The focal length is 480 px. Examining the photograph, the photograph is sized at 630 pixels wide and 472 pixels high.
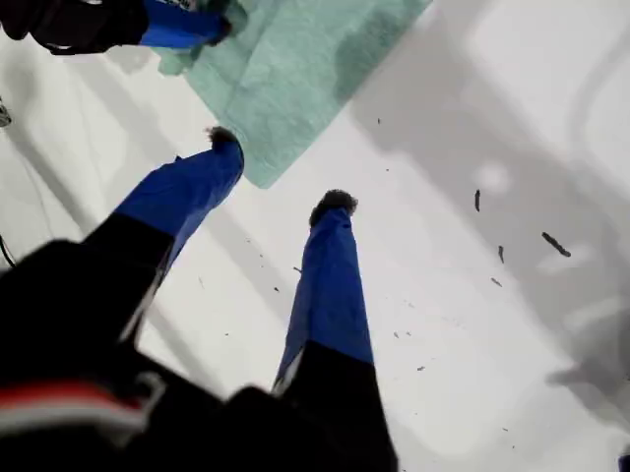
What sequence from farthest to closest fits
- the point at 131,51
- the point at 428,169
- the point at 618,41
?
the point at 131,51 → the point at 428,169 → the point at 618,41

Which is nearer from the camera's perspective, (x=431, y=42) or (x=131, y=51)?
(x=431, y=42)

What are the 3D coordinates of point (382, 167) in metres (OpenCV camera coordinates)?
(0.037, -0.037, 0.256)

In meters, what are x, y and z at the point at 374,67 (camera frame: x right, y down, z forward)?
(0.031, -0.083, 0.236)

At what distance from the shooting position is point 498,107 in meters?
0.210

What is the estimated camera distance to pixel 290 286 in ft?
1.113

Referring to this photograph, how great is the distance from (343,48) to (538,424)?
22.6 centimetres

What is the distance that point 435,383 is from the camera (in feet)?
0.973

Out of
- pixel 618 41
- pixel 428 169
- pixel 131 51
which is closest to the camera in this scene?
pixel 618 41

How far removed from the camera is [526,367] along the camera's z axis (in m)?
0.256

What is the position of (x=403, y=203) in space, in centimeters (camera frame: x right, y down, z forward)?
(4.9, -1.8, 25.8)

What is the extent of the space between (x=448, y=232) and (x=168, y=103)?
8.34 inches

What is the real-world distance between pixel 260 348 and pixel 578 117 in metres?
0.279

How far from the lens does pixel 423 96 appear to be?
228 millimetres

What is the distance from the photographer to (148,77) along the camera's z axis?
1.110 ft

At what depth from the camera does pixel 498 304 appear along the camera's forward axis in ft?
0.820

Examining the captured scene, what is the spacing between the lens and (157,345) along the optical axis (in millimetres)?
480

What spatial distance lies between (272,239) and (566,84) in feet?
0.654

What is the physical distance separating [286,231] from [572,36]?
0.633 feet

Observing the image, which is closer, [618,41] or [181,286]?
[618,41]

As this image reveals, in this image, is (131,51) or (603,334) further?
(131,51)

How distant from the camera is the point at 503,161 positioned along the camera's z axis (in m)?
0.218

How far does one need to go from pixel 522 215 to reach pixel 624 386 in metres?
0.096
